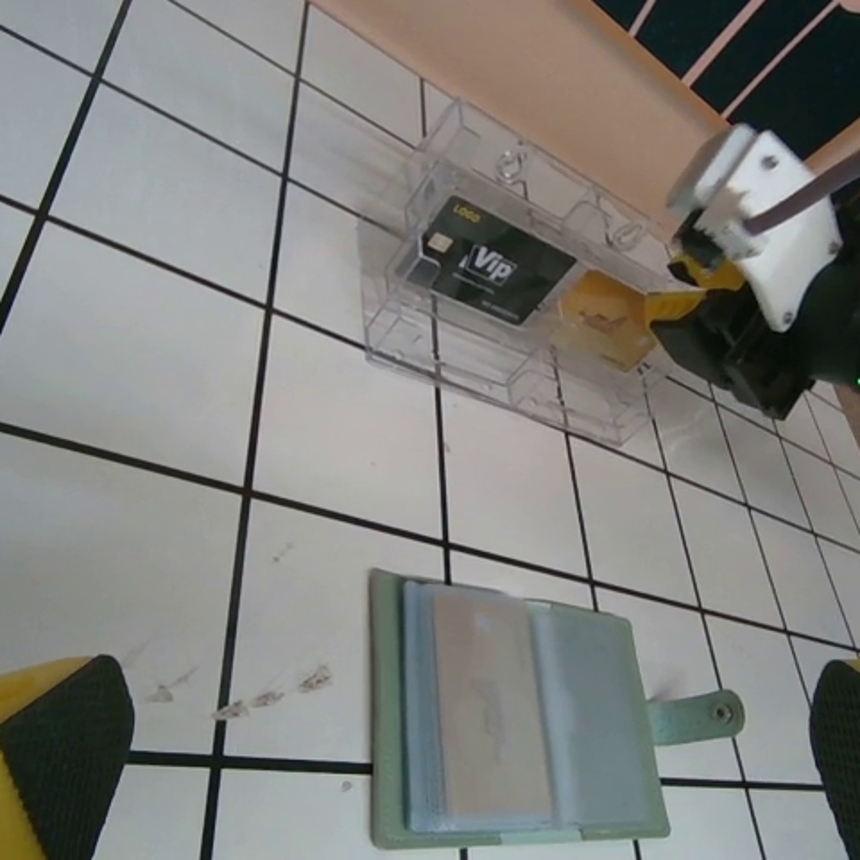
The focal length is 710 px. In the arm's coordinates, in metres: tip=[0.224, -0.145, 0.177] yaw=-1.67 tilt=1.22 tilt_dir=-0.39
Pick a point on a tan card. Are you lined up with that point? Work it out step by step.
Tan card: at (491, 708)
Where the gripper would land if lowered straight down: (93, 839)
Gap right in the picture ≈ 0.138 m
Gap up in the picture ≈ 0.060 m
Picture right, in the arm's axes = (cos(yaw), sin(yaw)) = (cos(-1.67), sin(-1.67)) = (-0.099, -0.995)
Picture up, in the arm's axes = (-sin(yaw), cos(yaw)) = (0.995, -0.099)
Move = gap right × picture right + gap up × picture up = 0.138 × (-0.099, -0.995) + 0.060 × (0.995, -0.099) = (0.046, -0.143) m
New position = tip + move = (0.224, -0.145) + (0.046, -0.143) = (0.270, -0.288) m
Distance to move = √(0.046² + (-0.143)²) = 0.150 m
Lined up (within 0.02 m)? 0.150 ≥ 0.02, so no
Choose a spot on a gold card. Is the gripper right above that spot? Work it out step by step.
Gold card: at (602, 319)
Where the gripper would land if lowered straight down: (93, 839)
Gap right in the picture ≈ 0.190 m
Gap up in the picture ≈ 0.288 m
Picture right, in the arm's axes = (cos(yaw), sin(yaw)) = (cos(-1.67), sin(-1.67)) = (-0.099, -0.995)
Picture up, in the arm's axes = (-sin(yaw), cos(yaw)) = (0.995, -0.099)
Move = gap right × picture right + gap up × picture up = 0.190 × (-0.099, -0.995) + 0.288 × (0.995, -0.099) = (0.268, -0.218) m
New position = tip + move = (0.224, -0.145) + (0.268, -0.218) = (0.492, -0.363) m
Distance to move = √(0.268² + (-0.218)²) = 0.345 m
Lined up (within 0.02 m)? 0.345 ≥ 0.02, so no
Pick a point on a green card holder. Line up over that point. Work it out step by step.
Green card holder: at (608, 708)
Where the gripper would land if lowered straight down: (93, 839)
Gap right in the picture ≈ 0.213 m
Gap up in the picture ≈ 0.074 m
Picture right, in the arm's axes = (cos(yaw), sin(yaw)) = (cos(-1.67), sin(-1.67)) = (-0.099, -0.995)
Picture up, in the arm's axes = (-sin(yaw), cos(yaw)) = (0.995, -0.099)
Move = gap right × picture right + gap up × picture up = 0.213 × (-0.099, -0.995) + 0.074 × (0.995, -0.099) = (0.053, -0.219) m
New position = tip + move = (0.224, -0.145) + (0.053, -0.219) = (0.277, -0.364) m
Distance to move = √(0.053² + (-0.219)²) = 0.225 m
Lined up before moving (within 0.02 m)? 0.225 ≥ 0.02, so no
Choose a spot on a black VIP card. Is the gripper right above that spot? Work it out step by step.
Black VIP card: at (482, 269)
Where the gripper would land if lowered straight down: (93, 839)
Gap right in the picture ≈ 0.101 m
Gap up in the picture ≈ 0.273 m
Picture right, in the arm's axes = (cos(yaw), sin(yaw)) = (cos(-1.67), sin(-1.67)) = (-0.099, -0.995)
Picture up, in the arm's axes = (-sin(yaw), cos(yaw)) = (0.995, -0.099)
Move = gap right × picture right + gap up × picture up = 0.101 × (-0.099, -0.995) + 0.273 × (0.995, -0.099) = (0.262, -0.128) m
New position = tip + move = (0.224, -0.145) + (0.262, -0.128) = (0.486, -0.273) m
Distance to move = √(0.262² + (-0.128)²) = 0.292 m
Lined up (within 0.02 m)? 0.292 ≥ 0.02, so no
